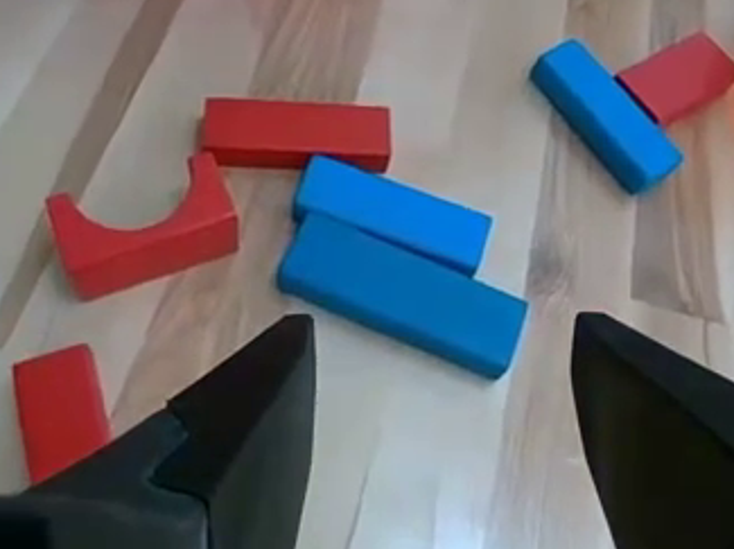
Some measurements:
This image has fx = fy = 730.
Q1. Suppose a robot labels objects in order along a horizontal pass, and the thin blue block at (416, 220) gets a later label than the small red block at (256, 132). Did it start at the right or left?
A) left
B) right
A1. A

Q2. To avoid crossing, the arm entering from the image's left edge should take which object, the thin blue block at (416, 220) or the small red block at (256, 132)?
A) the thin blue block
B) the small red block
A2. B

